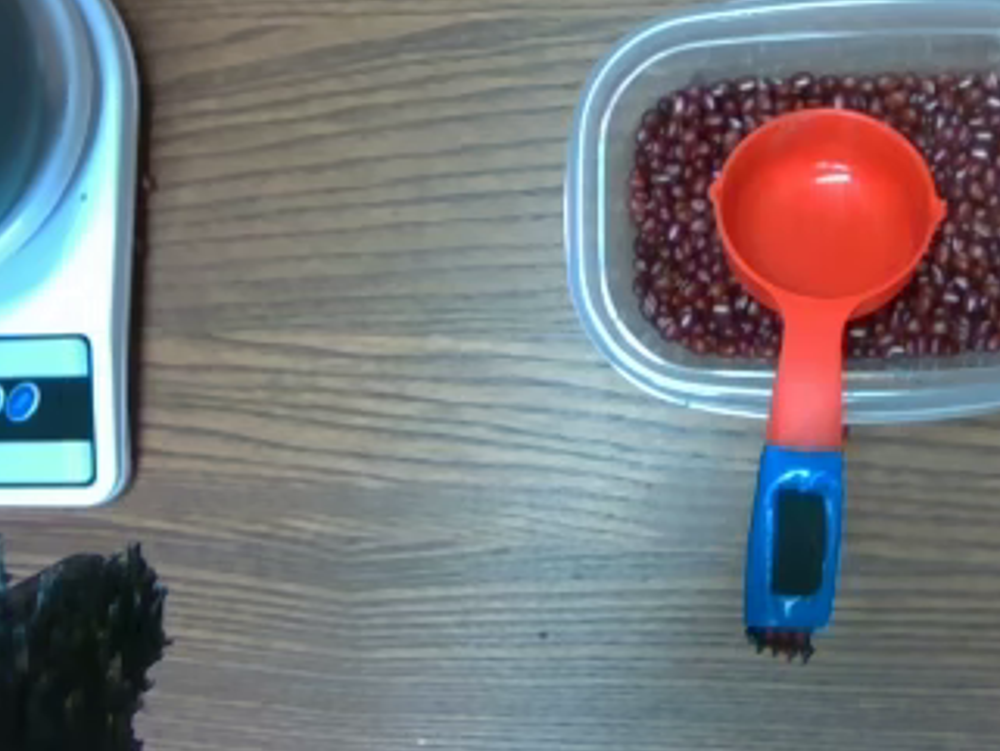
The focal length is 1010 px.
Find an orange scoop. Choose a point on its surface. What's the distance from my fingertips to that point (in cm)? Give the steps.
Where the fingertips would meet: at (650, 613), depth ≈ 9.5 cm
Orange scoop: at (830, 210), depth ≈ 31.0 cm
Forward = object depth − fingertip depth = 31.0 − 9.5 = 21.5 cm
Right of the fingertips ≈ 5.5 cm
Down from the fingertips ≈ -4.4 cm
Straight-line distance = √(forward² + right² + down²) = √(21.5² + 5.5² + (-4.4)²) = 22.6 cm
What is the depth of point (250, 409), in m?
0.375
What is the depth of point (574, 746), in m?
0.346
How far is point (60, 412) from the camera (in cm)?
36.5
